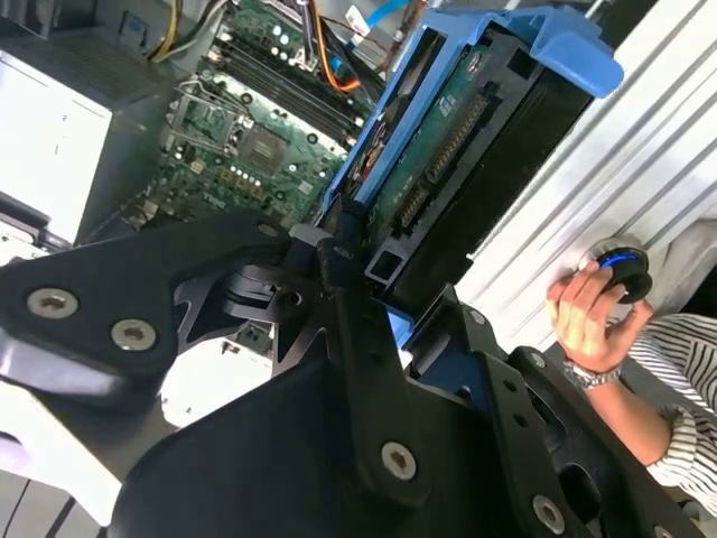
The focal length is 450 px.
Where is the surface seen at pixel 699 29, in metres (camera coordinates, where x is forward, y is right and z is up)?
(0.399, 0.311, 0.214)

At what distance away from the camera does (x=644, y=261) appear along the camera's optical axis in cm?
50.0

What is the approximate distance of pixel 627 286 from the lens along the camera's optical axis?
49.2cm

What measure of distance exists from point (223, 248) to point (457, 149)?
6.6cm

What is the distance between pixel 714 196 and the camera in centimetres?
47.8

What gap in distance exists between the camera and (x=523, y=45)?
10.7cm

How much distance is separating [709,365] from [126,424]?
2.923 ft

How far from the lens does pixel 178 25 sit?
41.5cm

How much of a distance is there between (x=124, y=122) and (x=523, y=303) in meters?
0.48

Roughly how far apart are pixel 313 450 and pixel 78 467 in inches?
1.33

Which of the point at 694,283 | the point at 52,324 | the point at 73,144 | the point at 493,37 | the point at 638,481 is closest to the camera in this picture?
the point at 52,324

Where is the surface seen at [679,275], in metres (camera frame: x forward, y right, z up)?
(0.768, 0.564, -0.017)

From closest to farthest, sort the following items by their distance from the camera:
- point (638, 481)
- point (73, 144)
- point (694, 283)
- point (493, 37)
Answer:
point (638, 481) < point (493, 37) < point (73, 144) < point (694, 283)

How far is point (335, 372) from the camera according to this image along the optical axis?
8.0 cm

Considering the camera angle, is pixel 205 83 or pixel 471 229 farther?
pixel 205 83

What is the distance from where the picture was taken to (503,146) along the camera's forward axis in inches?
4.56

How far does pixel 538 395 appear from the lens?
4.42 inches

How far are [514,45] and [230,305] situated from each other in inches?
3.70

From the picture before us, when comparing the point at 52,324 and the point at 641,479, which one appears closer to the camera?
the point at 52,324

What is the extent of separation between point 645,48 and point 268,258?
1.523ft

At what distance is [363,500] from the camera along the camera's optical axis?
0.06m

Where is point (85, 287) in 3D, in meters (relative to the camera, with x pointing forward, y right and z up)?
(0.072, -0.044, -0.004)

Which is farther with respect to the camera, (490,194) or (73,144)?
(73,144)
